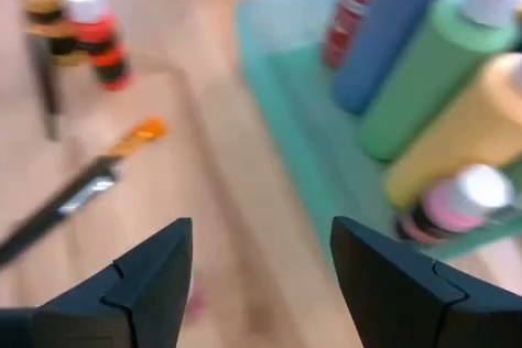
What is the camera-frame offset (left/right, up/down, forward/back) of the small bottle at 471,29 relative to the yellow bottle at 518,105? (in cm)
1.2cm left, 4.5cm up and 1.6cm forward
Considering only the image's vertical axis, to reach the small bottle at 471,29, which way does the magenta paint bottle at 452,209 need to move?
up
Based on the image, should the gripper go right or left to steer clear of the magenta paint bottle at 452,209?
left
